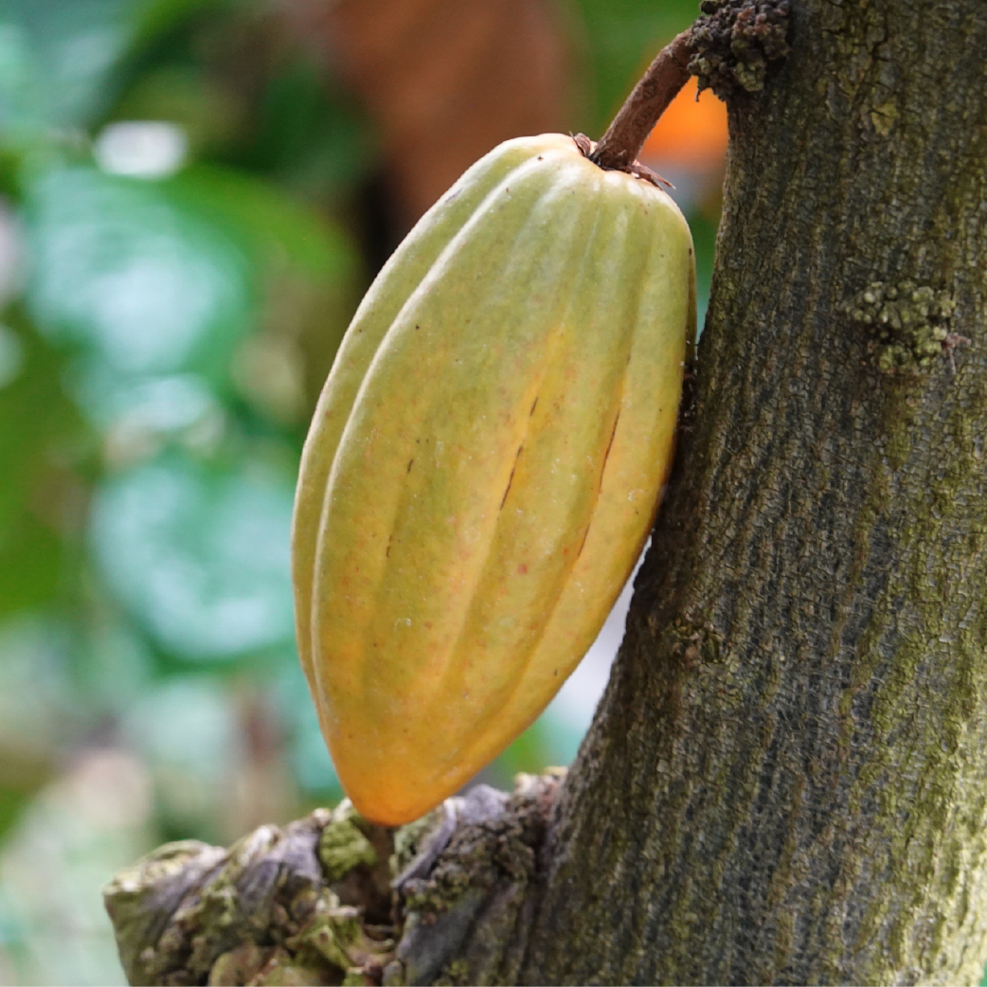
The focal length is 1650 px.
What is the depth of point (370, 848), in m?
0.497
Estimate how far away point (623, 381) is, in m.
0.386
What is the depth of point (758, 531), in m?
0.386
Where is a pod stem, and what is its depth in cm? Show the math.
Position in the image: (645, 106)
Edge pixels: (604, 168), (691, 30)
Apparent size = √((691 - 604)² + (168 - 30)²) = 163 px
Actual size ≈ 4.0 cm
Depth = focal length · actual size / apparent size = 1650 · 4.0 / 163 = 40.5 cm
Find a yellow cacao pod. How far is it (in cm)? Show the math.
Position in the image: (485, 465)
Edge pixels: (367, 816), (588, 164)
Apparent size = √((588 - 367)² + (816 - 164)²) = 688 px
Actual size ≈ 16.3 cm
Depth = focal length · actual size / apparent size = 1650 · 16.3 / 688 = 39.1 cm
